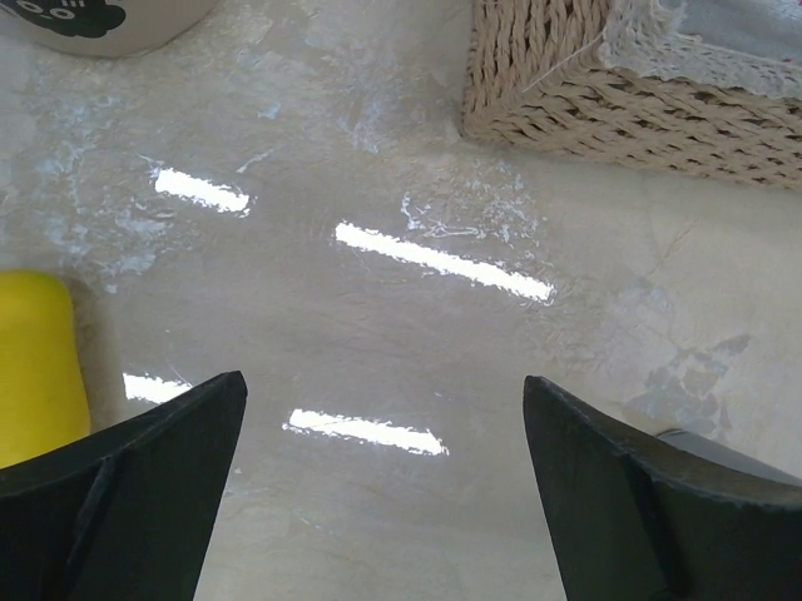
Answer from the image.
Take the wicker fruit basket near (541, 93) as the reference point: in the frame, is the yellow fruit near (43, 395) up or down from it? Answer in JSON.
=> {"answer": "down"}
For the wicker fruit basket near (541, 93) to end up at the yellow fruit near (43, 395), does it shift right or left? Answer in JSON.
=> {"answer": "left"}
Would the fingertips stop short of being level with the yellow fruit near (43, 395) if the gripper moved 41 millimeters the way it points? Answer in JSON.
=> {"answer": false}
